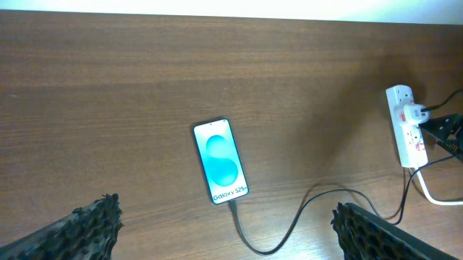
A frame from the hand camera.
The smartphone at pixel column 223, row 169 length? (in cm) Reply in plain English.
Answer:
The longest measurement of the smartphone at pixel column 223, row 169 is around 16 centimetres.
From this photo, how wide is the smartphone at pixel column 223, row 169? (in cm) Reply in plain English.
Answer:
The true width of the smartphone at pixel column 223, row 169 is 8 centimetres.
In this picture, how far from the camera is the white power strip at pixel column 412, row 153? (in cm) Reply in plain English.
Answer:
The distance from the camera to the white power strip at pixel column 412, row 153 comes out to 57 centimetres.
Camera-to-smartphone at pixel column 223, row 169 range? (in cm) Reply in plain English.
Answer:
Seen from the camera, the smartphone at pixel column 223, row 169 lies at a depth of 46 centimetres.
